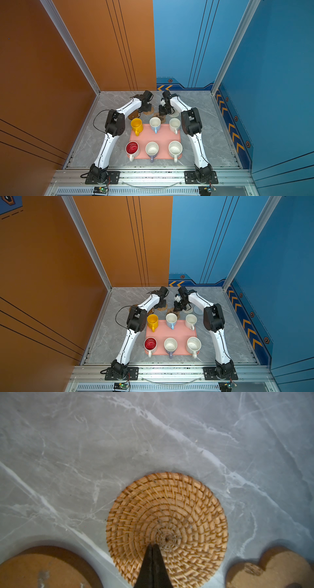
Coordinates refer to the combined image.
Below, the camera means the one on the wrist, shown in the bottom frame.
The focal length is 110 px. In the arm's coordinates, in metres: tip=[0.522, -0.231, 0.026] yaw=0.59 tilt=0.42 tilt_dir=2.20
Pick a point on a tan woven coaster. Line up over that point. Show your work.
Tan woven coaster: pixel (167, 521)
Spot straight below the gripper: (152, 546)
Offset right in the image: about 0.013 m
Offset up in the image: about 0.024 m
Image right, in the arm's axes = (cos(yaw), sin(yaw)) = (cos(0.59), sin(0.59)) = (0.831, 0.556)
Image up, in the arm's axes = (-sin(yaw), cos(yaw)) = (-0.556, 0.831)
Move = offset right * image right + offset up * image up = 0.013 * (0.831, 0.556) + 0.024 * (-0.556, 0.831) = (-0.003, 0.027) m
Goal = tip + move = (0.522, -0.231) + (-0.003, 0.027) = (0.519, -0.204) m
Distance to move = sqrt((-0.003)^2 + 0.027^2) = 0.027 m
Lined up already (within 0.02 m)? 0.027 >= 0.02, so no
